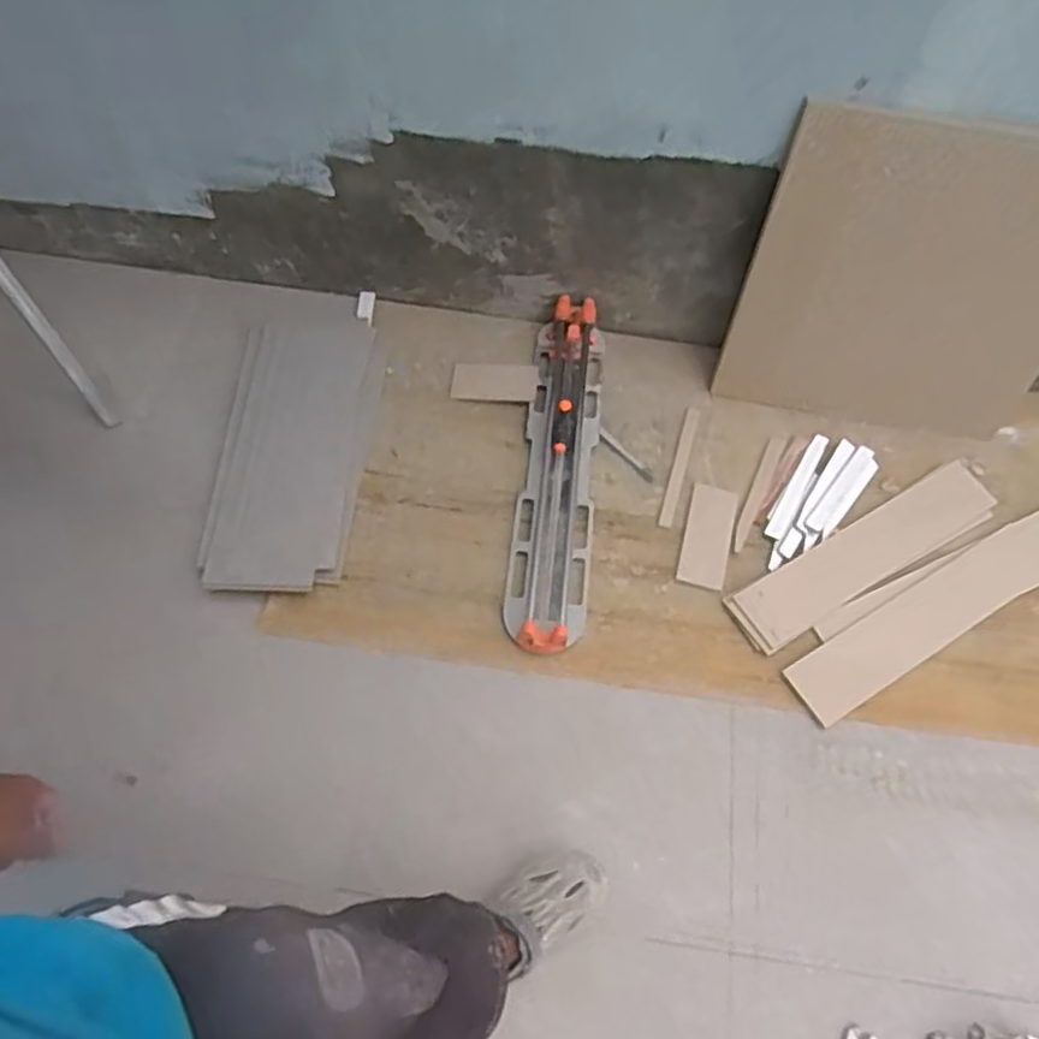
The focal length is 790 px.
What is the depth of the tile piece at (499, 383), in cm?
158.6
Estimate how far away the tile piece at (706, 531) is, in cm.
145.6
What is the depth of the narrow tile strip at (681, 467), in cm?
153.6
